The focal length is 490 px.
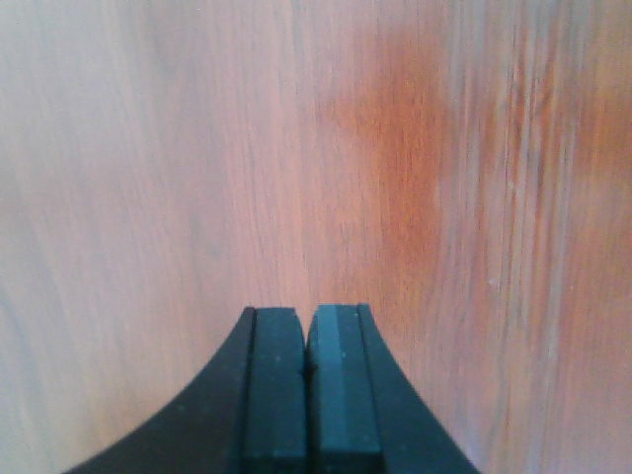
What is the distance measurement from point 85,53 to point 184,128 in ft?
0.206

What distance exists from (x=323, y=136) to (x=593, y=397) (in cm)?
22.9

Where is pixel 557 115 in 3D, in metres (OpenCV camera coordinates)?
(0.126, -0.051, 0.248)

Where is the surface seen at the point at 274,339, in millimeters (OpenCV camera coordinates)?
(-6, 23, 93)

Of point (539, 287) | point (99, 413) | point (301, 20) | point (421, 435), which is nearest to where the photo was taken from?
point (421, 435)

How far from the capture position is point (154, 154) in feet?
0.917

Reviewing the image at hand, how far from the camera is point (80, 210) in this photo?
0.297 meters

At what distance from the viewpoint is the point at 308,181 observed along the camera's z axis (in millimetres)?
274

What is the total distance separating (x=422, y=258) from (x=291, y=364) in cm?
20.8

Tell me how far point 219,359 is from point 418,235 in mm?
208

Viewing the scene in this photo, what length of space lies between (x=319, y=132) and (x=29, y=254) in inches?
7.88

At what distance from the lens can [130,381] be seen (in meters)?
0.341

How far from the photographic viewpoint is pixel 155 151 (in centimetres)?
27.9

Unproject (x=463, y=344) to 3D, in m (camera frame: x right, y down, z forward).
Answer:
(0.095, 0.077, 0.296)

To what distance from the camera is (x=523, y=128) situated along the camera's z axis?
0.252 m

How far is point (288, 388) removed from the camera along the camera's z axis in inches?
3.15

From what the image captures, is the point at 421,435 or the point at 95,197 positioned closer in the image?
the point at 421,435

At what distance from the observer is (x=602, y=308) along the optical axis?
0.281 metres

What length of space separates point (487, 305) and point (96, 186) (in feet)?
0.785

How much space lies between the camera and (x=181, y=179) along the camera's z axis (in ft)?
0.933

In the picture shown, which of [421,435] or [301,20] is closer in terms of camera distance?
[421,435]

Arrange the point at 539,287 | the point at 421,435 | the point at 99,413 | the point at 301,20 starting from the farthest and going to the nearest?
the point at 99,413
the point at 539,287
the point at 301,20
the point at 421,435

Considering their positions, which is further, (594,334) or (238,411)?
(594,334)
